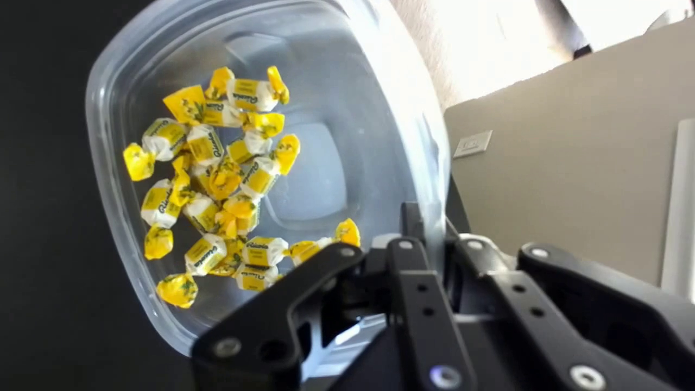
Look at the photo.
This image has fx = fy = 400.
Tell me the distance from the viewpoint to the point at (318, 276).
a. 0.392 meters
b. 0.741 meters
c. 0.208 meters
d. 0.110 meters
d. 0.110 meters
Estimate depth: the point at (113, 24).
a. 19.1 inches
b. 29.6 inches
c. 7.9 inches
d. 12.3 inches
d. 12.3 inches
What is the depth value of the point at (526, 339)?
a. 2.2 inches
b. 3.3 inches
b. 3.3 inches
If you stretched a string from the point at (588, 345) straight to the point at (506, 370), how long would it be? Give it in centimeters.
1.6 centimeters
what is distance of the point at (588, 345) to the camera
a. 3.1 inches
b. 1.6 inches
a. 3.1 inches
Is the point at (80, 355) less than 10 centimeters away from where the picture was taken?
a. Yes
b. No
b. No
